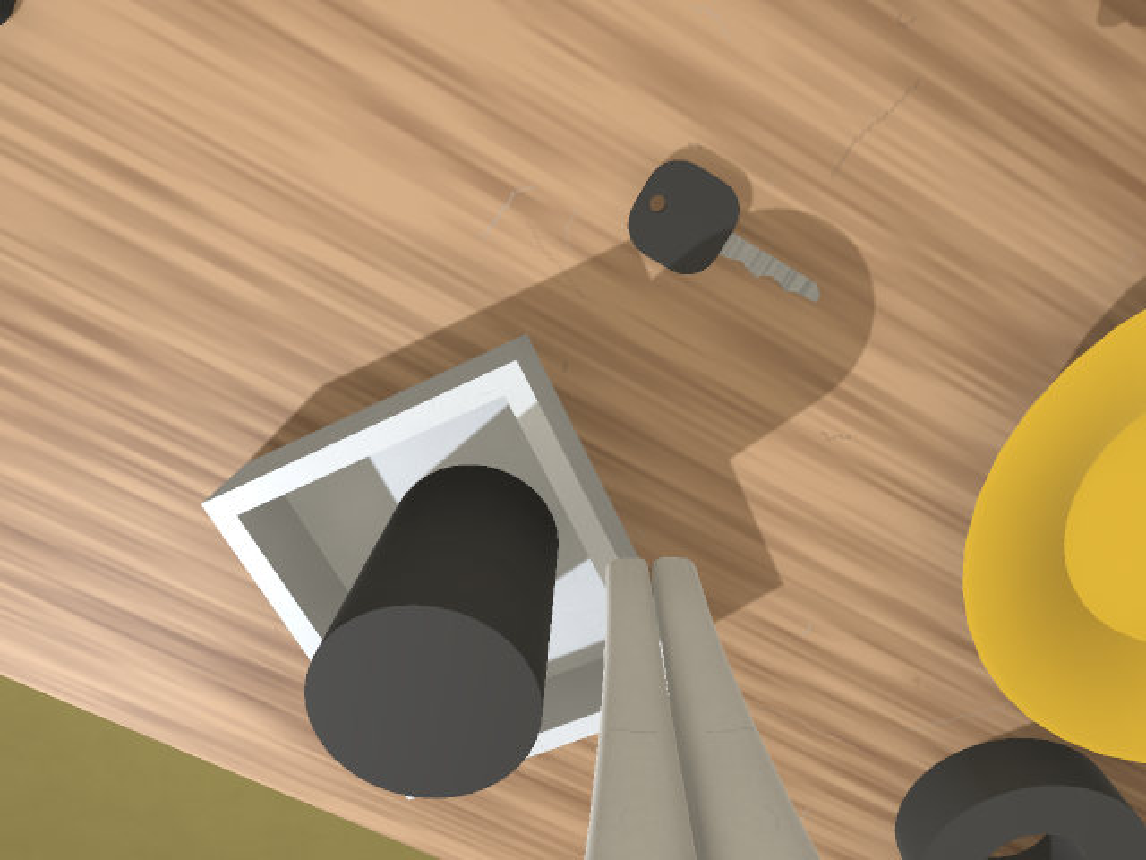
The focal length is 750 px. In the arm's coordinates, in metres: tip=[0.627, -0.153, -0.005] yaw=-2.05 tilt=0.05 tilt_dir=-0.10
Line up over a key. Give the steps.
Key: at (701, 228)
Going straight down, the gripper lands at: (628, 396)
Offset right in the image ≈ 0.017 m
Offset up in the image ≈ 0.044 m
Image right, in the arm's axes = (cos(yaw), sin(yaw)) = (cos(-2.05), sin(-2.05)) = (-0.461, -0.887)
Image up, in the arm's axes = (-sin(yaw), cos(yaw)) = (0.887, -0.461)
Move = offset right · image right + offset up · image up = 0.017 · (-0.461, -0.887) + 0.044 · (0.887, -0.461) = (0.031, -0.035) m
New position = tip + move = (0.627, -0.153) + (0.031, -0.035) = (0.658, -0.188) m
Length of the move = √(0.031² + (-0.035)²) = 0.047 m
Lined up to begin with (within 0.02 m)? 0.047 ≥ 0.02, so no
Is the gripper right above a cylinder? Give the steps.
Cylinder: at (443, 640)
Going straight down, the gripper lands at: (628, 396)
Offset right in the image ≈ -0.039 m
Offset up in the image ≈ -0.027 m
Image right, in the arm's axes = (cos(yaw), sin(yaw)) = (cos(-2.05), sin(-2.05)) = (-0.461, -0.887)
Image up, in the arm's axes = (-sin(yaw), cos(yaw)) = (0.887, -0.461)
Move = offset right · image right + offset up · image up = -0.039 · (-0.461, -0.887) + (-0.027) · (0.887, -0.461) = (-0.006, 0.047) m
New position = tip + move = (0.627, -0.153) + (-0.006, 0.047) = (0.621, -0.106) m
Length of the move = √((-0.006)² + 0.047²) = 0.047 m
Lined up (within 0.02 m)? 0.047 ≥ 0.02, so no
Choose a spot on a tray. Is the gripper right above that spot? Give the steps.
Tray: at (357, 502)
Going straight down, the gripper lands at: (628, 396)
Offset right in the image ≈ -0.077 m
Offset up in the image ≈ -0.030 m
Image right, in the arm's axes = (cos(yaw), sin(yaw)) = (cos(-2.05), sin(-2.05)) = (-0.461, -0.887)
Image up, in the arm's axes = (-sin(yaw), cos(yaw)) = (0.887, -0.461)
Move = offset right · image right + offset up · image up = -0.077 · (-0.461, -0.887) + (-0.030) · (0.887, -0.461) = (0.009, 0.082) m
New position = tip + move = (0.627, -0.153) + (0.009, 0.082) = (0.636, -0.071) m
Length of the move = √(0.009² + 0.082²) = 0.082 m
Lined up (within 0.02 m)? 0.082 ≥ 0.02, so no
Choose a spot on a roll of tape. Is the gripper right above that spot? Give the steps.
Roll of tape: at (1017, 803)
Going straight down, the gripper lands at: (628, 396)
Offset right in the image ≈ 0.115 m
Offset up in the image ≈ -0.122 m
Image right, in the arm's axes = (cos(yaw), sin(yaw)) = (cos(-2.05), sin(-2.05)) = (-0.461, -0.887)
Image up, in the arm's axes = (-sin(yaw), cos(yaw)) = (0.887, -0.461)
Move = offset right · image right + offset up · image up = 0.115 · (-0.461, -0.887) + (-0.122) · (0.887, -0.461) = (-0.161, -0.046) m
New position = tip + move = (0.627, -0.153) + (-0.161, -0.046) = (0.466, -0.199) m
Length of the move = √((-0.161)² + (-0.046)²) = 0.167 m
Lined up (within 0.02 m)? 0.167 ≥ 0.02, so no
